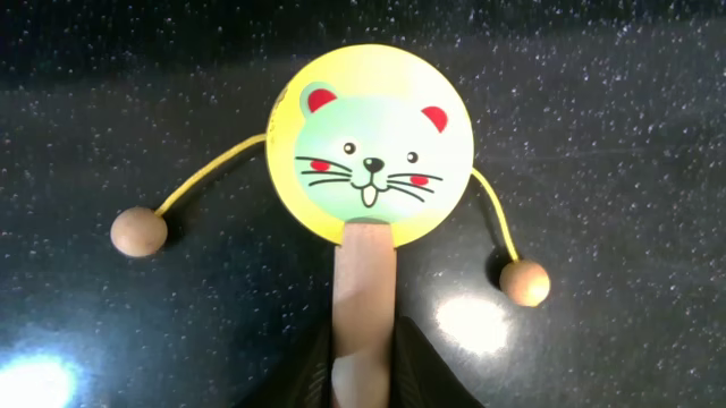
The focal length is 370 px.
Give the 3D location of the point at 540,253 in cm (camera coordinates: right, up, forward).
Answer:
(5.2, -1.3, 10.7)

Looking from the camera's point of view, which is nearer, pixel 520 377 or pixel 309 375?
pixel 309 375

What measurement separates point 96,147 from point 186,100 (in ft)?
0.087

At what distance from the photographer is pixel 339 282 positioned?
0.089m

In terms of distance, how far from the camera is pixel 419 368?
7.1 centimetres

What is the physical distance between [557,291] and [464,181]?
4.4 cm

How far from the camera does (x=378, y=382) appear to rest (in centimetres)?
8.3

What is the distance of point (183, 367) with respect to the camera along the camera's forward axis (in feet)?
0.327

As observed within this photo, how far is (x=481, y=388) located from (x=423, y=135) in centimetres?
7.3

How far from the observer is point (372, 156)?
9.2 centimetres

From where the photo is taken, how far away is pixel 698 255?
11.1cm

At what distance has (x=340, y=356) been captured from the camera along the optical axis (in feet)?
0.274

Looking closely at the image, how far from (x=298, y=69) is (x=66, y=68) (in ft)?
0.200

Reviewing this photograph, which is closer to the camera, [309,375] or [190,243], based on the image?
[309,375]

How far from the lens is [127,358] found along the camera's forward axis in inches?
3.87

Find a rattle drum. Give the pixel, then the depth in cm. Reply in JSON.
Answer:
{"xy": [371, 161], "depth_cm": 9.2}

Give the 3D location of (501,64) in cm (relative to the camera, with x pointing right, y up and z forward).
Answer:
(4.0, 4.1, 10.6)
